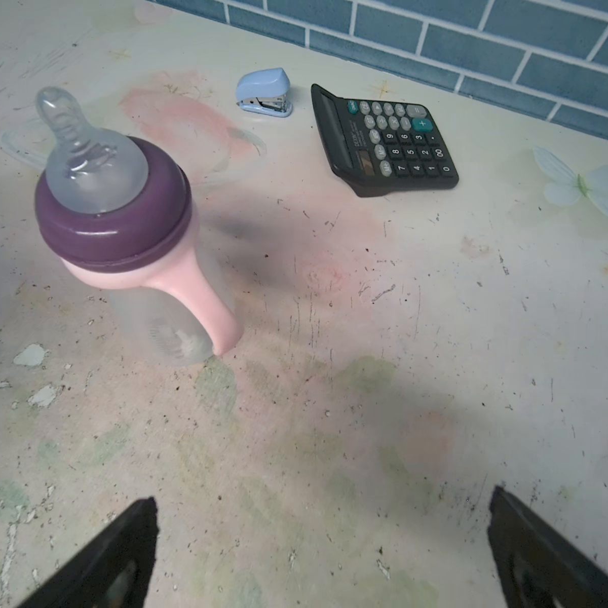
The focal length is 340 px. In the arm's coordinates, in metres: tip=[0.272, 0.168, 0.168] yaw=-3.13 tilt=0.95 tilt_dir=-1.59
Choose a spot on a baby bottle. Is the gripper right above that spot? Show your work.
Baby bottle: pixel (115, 210)
Spot straight below the gripper: (307, 510)
Error right in the image ≈ -0.085 m
Error up in the image ≈ 0.105 m
Image right, in the arm's axes = (cos(yaw), sin(yaw)) = (cos(-3.13), sin(-3.13)) = (-1.000, -0.012)
Image up, in the arm's axes = (-sin(yaw), cos(yaw)) = (0.012, -1.000)
Move = error right × image right + error up × image up = -0.085 × (-1.000, -0.012) + 0.105 × (0.012, -1.000) = (0.086, -0.104) m
New position = tip + move = (0.272, 0.168) + (0.086, -0.104) = (0.358, 0.064) m
Length of the move = √(0.086² + (-0.104)²) = 0.135 m
Lined up (within 0.02 m)? 0.135 ≥ 0.02, so no
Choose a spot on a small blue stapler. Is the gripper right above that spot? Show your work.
Small blue stapler: pixel (261, 89)
Spot straight below the gripper: (307, 510)
Error right in the image ≈ -0.058 m
Error up in the image ≈ 0.387 m
Image right, in the arm's axes = (cos(yaw), sin(yaw)) = (cos(-3.13), sin(-3.13)) = (-1.000, -0.012)
Image up, in the arm's axes = (-sin(yaw), cos(yaw)) = (0.012, -1.000)
Move = error right × image right + error up × image up = -0.058 × (-1.000, -0.012) + 0.387 × (0.012, -1.000) = (0.063, -0.386) m
New position = tip + move = (0.272, 0.168) + (0.063, -0.386) = (0.335, -0.218) m
Length of the move = √(0.063² + (-0.386)²) = 0.391 m
Lined up (within 0.02 m)? 0.391 ≥ 0.02, so no
